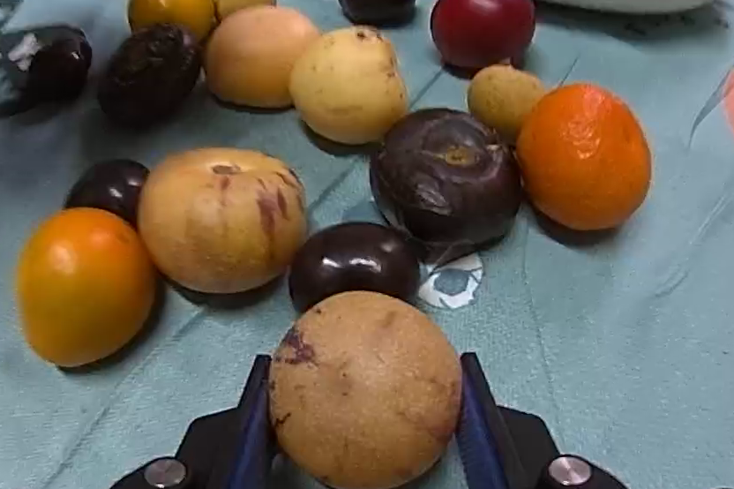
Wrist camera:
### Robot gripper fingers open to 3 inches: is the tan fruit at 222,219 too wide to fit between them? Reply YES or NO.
NO

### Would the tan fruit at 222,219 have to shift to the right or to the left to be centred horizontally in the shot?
right

